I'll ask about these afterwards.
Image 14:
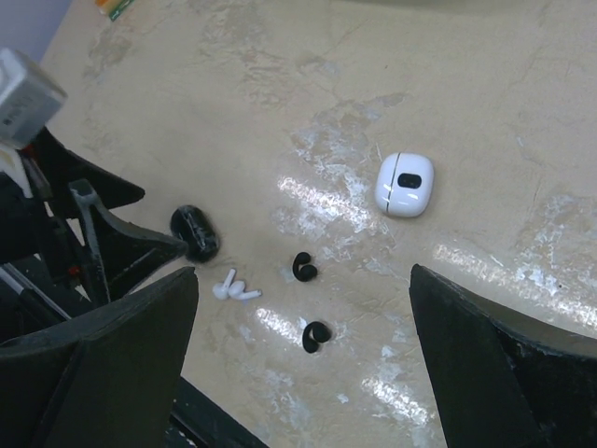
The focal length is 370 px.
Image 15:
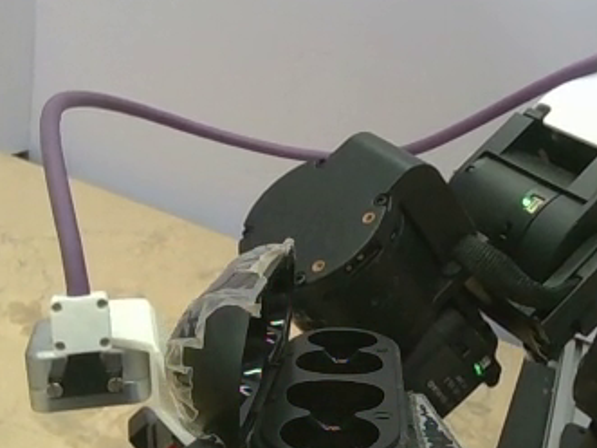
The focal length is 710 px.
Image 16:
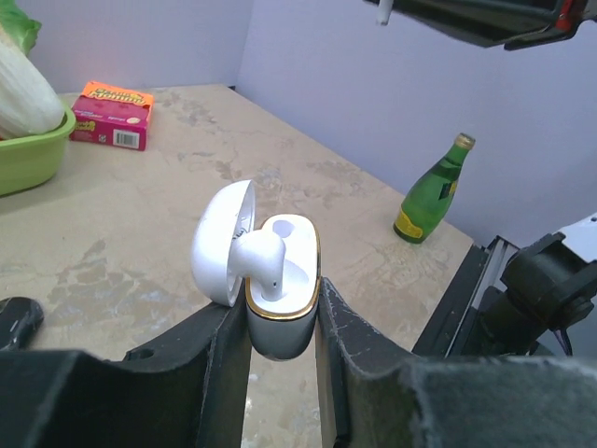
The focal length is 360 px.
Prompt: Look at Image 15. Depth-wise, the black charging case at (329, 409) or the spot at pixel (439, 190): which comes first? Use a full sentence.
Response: Checking the black charging case at (329, 409) against the spot at pixel (439, 190), the one with less depth is the black charging case at (329, 409).

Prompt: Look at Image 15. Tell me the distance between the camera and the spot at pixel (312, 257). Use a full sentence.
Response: From where the picture was taken, the spot at pixel (312, 257) is about 0.22 meters away.

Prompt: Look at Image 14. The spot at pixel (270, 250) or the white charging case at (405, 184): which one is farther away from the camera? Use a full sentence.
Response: Between the spot at pixel (270, 250) and the white charging case at (405, 184), the one lying at greater depth is the spot at pixel (270, 250).

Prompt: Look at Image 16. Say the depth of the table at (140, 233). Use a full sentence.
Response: The table at (140, 233) has a depth from the camera of 0.43 meters.

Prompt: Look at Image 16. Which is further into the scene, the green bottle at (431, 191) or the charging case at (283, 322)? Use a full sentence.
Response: Ranking the green bottle at (431, 191) and the charging case at (283, 322) by depth, the farther comes out as the green bottle.

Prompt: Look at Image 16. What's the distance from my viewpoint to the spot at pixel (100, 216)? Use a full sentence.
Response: The camera depth at the spot at pixel (100, 216) is 0.43 meters.

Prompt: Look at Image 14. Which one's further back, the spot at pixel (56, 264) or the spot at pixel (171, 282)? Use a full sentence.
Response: Between the spot at pixel (56, 264) and the spot at pixel (171, 282), the one lying at greater depth is the spot at pixel (56, 264).

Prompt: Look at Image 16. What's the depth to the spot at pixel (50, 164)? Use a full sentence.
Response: The camera is separated from the spot at pixel (50, 164) by 0.42 meters.

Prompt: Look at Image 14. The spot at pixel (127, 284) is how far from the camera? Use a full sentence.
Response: The spot at pixel (127, 284) is at a depth of 0.28 meters.

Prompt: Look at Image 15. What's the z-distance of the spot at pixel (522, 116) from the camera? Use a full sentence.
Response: The spot at pixel (522, 116) appears at a camera distance of 0.31 meters.

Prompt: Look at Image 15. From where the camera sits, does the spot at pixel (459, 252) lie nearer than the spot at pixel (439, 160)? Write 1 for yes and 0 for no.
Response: 1

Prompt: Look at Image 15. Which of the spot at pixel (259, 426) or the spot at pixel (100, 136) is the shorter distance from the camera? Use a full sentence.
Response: Comparing how far the spot at pixel (259, 426) and the spot at pixel (100, 136) are from the camera, the nearer is the spot at pixel (259, 426).

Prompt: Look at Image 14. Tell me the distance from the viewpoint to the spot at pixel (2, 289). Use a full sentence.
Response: The spot at pixel (2, 289) appears at a camera distance of 0.46 meters.

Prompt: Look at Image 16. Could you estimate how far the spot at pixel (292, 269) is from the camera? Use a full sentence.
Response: Measured from the camera, the spot at pixel (292, 269) is 0.11 meters away.

